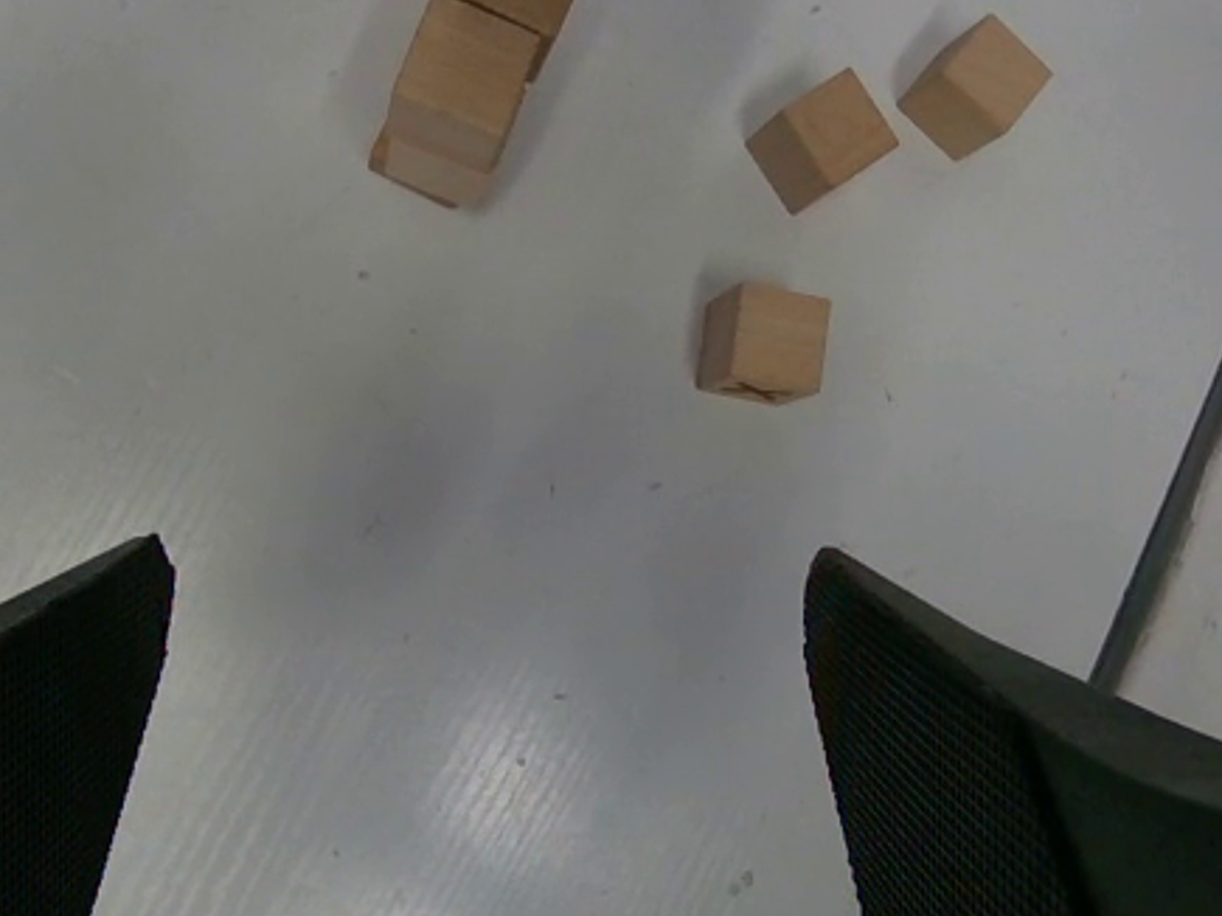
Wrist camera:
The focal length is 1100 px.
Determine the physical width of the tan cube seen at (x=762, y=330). Approximately 37 mm
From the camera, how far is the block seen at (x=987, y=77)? Approximately 357 mm
